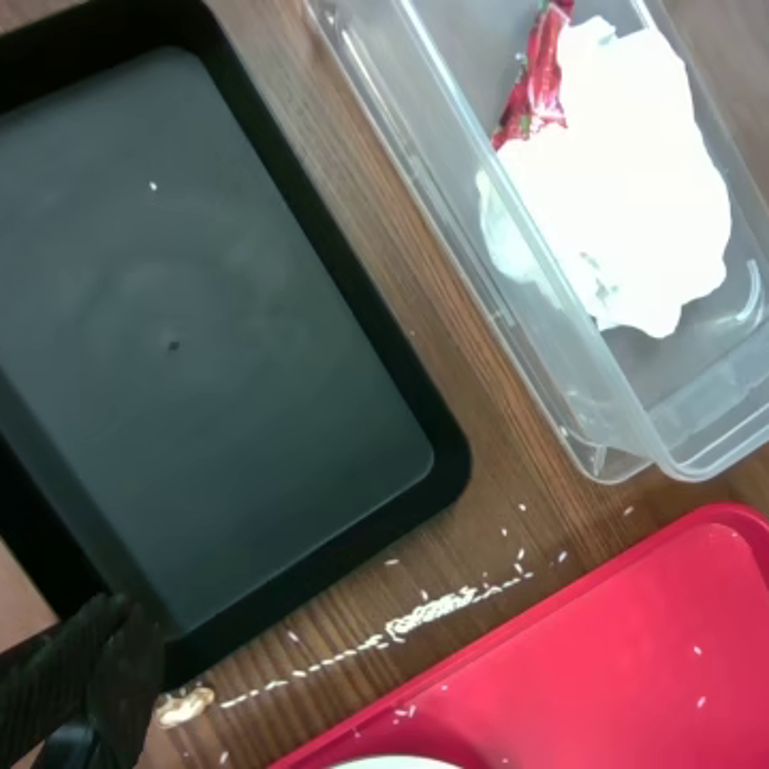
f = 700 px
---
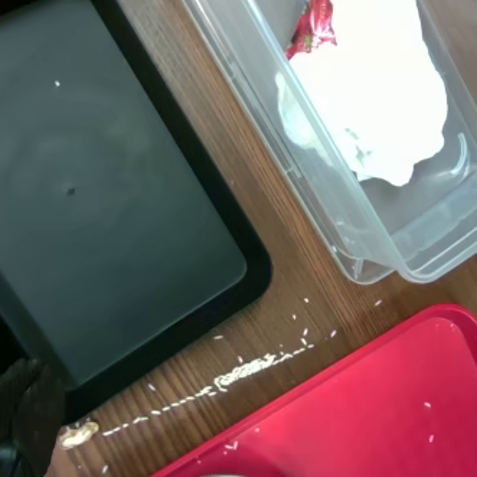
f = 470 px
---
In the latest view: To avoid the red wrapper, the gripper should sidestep left.
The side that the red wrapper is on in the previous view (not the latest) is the right.
